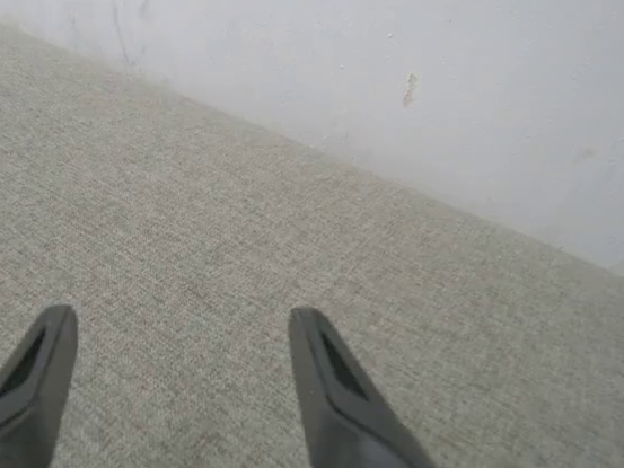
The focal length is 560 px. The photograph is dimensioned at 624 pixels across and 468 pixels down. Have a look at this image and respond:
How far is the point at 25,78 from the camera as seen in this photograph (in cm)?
28.3

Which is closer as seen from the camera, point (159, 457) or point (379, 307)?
point (159, 457)

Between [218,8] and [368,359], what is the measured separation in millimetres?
332

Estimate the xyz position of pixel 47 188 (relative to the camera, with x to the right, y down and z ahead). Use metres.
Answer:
(-0.100, -0.017, 0.198)

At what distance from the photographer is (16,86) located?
272 millimetres

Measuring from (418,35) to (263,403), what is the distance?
0.28 metres

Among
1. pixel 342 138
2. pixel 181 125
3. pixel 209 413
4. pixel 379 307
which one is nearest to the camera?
pixel 209 413

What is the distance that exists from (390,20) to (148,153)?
7.65 inches

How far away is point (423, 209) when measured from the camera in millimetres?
258

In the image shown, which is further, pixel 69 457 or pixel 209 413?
pixel 209 413

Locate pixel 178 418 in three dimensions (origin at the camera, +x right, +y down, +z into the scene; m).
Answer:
(-0.033, 0.046, 0.134)

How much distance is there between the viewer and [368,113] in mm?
402

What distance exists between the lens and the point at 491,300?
0.690 ft

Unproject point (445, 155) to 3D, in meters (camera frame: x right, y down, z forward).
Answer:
(0.083, -0.050, 0.390)

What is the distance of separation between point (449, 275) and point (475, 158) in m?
0.18

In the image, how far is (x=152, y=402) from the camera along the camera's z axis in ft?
0.45

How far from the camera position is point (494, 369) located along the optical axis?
180 mm

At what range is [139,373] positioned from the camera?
142 mm

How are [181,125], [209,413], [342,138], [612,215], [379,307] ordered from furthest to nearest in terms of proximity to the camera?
[342,138], [612,215], [181,125], [379,307], [209,413]

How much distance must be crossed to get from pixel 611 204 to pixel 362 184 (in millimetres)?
170

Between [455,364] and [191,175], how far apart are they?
0.411 feet

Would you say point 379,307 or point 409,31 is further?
point 409,31

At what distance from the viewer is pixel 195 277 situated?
178mm
